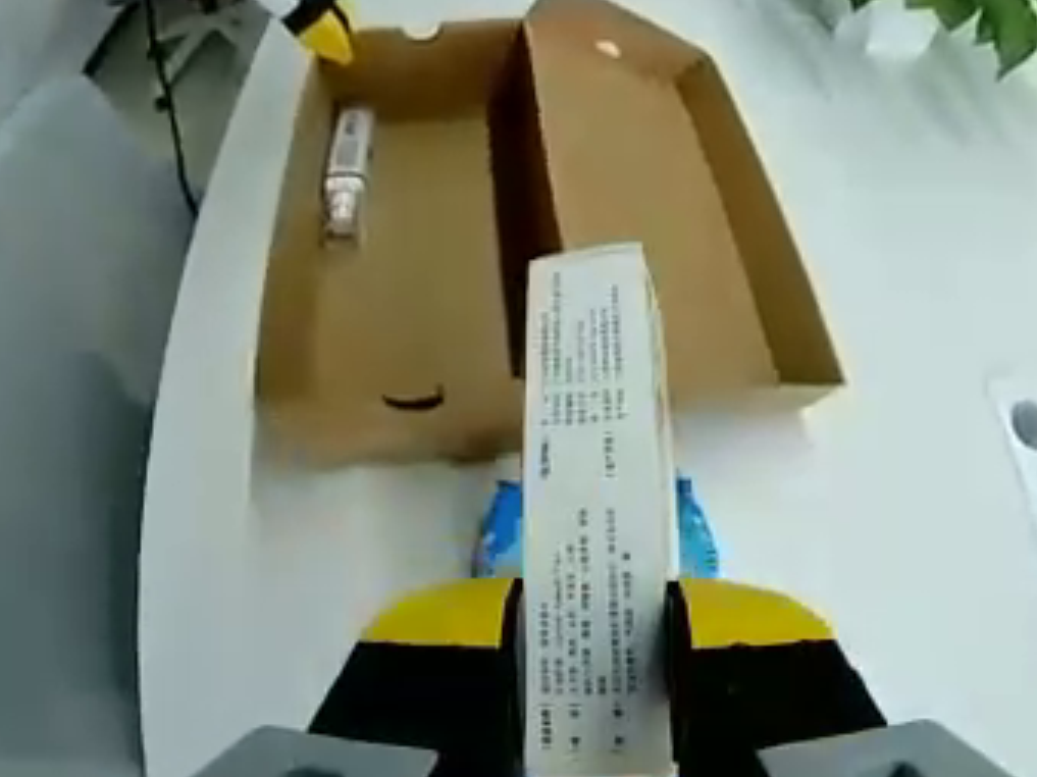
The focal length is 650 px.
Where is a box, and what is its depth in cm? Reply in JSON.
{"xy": [598, 408], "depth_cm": 12.9}
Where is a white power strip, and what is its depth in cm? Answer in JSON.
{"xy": [1032, 429], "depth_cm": 38.6}
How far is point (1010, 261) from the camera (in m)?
0.477
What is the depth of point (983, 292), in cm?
45.3
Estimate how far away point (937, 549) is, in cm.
33.5
